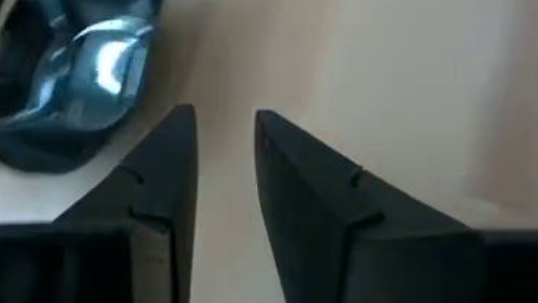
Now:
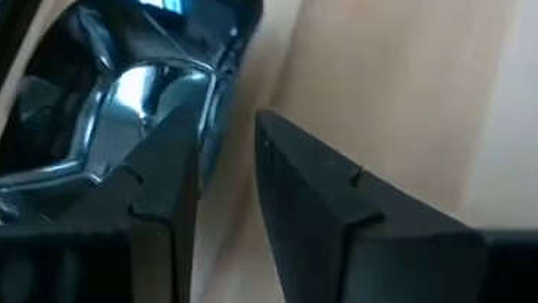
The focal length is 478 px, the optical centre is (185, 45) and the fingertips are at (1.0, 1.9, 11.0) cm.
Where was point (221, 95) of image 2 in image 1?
[146, 50]
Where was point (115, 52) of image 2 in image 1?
[68, 18]
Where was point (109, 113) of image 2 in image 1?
[64, 72]
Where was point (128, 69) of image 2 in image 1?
[80, 33]
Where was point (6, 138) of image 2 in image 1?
out of view
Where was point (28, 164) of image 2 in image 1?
[3, 111]
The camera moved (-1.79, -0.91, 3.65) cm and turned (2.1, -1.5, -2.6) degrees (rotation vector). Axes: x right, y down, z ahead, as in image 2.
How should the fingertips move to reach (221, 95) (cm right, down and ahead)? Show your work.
Match in image 1: (146, 50)
Lens distortion: small
Corrected for the turn = (146, 50) rotated by (-2.1, 1.5, 2.6) degrees = (158, 66)
Parallax in x = 158 - 221 = -63 px
Pixels from centre = 158 - 185 = -27 px
Depth = (focal length · move right - pixels from centre · move ahead) / parallax = (478 · (-1.79) - (-27) · 3.65) / (-63) = (-855.62 - (-98.55)) / (-63) = -757.07 / (-63) = 12.0 cm
Right of the camera = (x - centre x) · depth / focal length = (221 - 185) · 12.0 / 478 = 0.9 cm
Down from the camera = (y - centre y) · depth / focal length = (95 - 45) · 12.0 / 478 = 1.3 cm
Offset = (right, down, depth) - fingertips = (0.9, 1.3, 12.0) - (1.0, 1.9, 11.0) = (-0.1, -0.6, 1.0) cm
Would closing now pinch that exact spot? maybe
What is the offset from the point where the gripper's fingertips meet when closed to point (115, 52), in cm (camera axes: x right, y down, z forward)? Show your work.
Match in image 1: (68, 18)
Lens distortion: small
Corrected for the turn = (68, 18) rotated by (-2.1, 1.5, 2.6) degrees = (82, 31)
Parallax in x = 82 - 115 = -33 px
Pixels from centre = 82 - 185 = -103 px
Depth = (focal length · move right - pixels from centre · move ahead) / parallax = (478 · (-1.79) - (-103) · 3.65) / (-33) = (-855.62 - (-375.95)) / (-33) = -479.67 / (-33) = 14.5 cm
Right of the camera = (x - centre x) · depth / focal length = (115 - 185) · 14.5 / 478 = -2.1 cm
Down from the camera = (y - centre y) · depth / focal length = (52 - 45) · 14.5 / 478 = 0.2 cm
Offset = (right, down, depth) - fingertips = (-2.1, 0.2, 14.5) - (1.0, 1.9, 11.0) = (-3.1, -1.7, 3.5) cm
Would closing now pinch that exact spot? no
